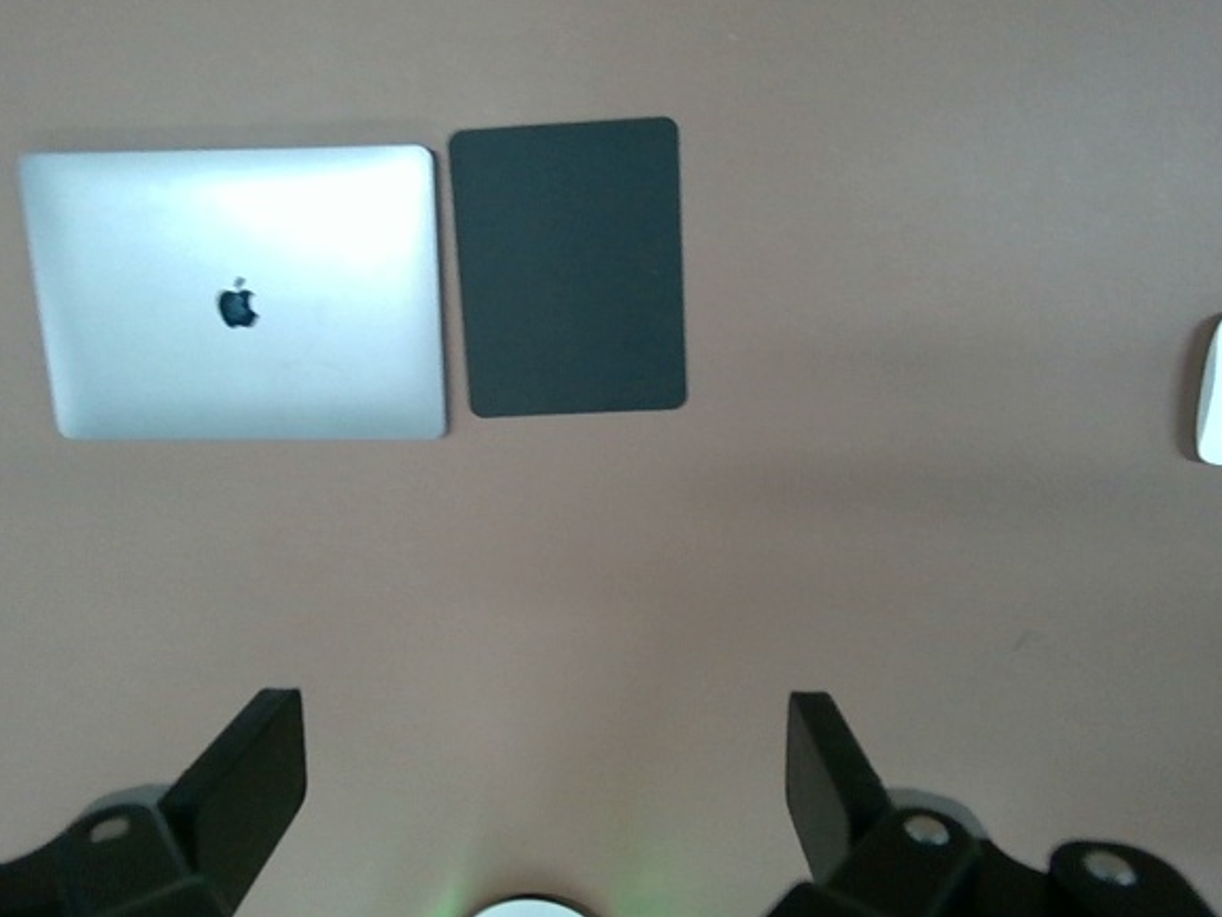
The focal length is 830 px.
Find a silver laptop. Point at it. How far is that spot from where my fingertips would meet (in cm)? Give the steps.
Where the fingertips would meet: at (544, 734), depth ≈ 16.4 cm
Silver laptop: at (234, 291), depth ≈ 60.4 cm
Forward = object depth − fingertip depth = 60.4 − 16.4 = 44.0 cm
Right of the fingertips ≈ -25.7 cm
Down from the fingertips ≈ -15.9 cm
Distance = √(forward² + right² + down²) = √(44.0² + (-25.7)² + (-15.9)²) = 53.4 cm
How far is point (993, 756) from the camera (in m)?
0.668
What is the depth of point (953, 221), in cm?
58.1
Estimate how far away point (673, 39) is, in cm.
56.2
